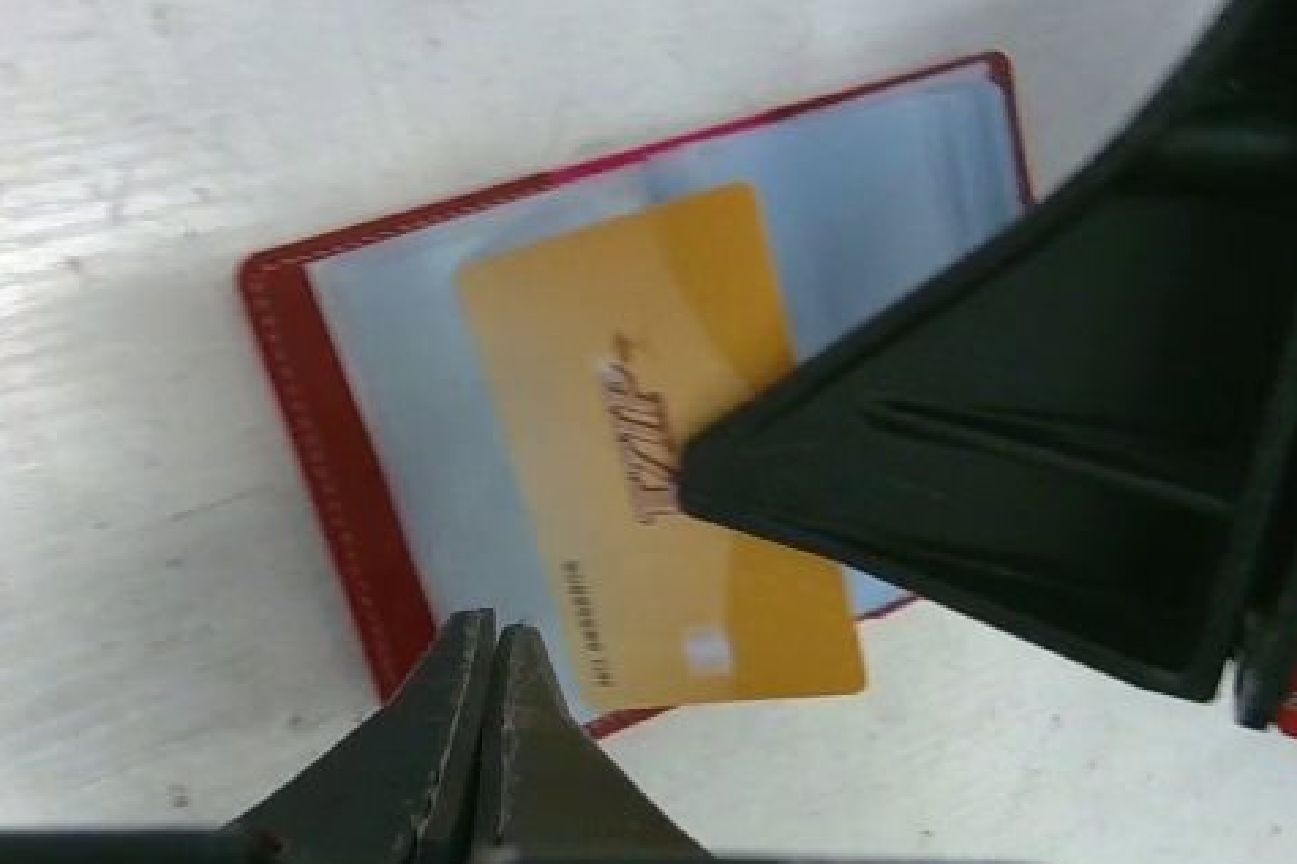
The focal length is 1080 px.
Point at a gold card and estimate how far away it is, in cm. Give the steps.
Position in the image: (625, 331)
Endpoints: (602, 224), (717, 698)
Size in pixels = sqrt((717 - 602)**2 + (698 - 224)**2) = 488 px
True size ~ 8.3 cm
Depth = focal length * true size / size in pixels = 1080 * 8.3 / 488 = 18.4 cm
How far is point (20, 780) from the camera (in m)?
0.179
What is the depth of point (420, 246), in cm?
18.6
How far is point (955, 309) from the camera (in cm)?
14.0
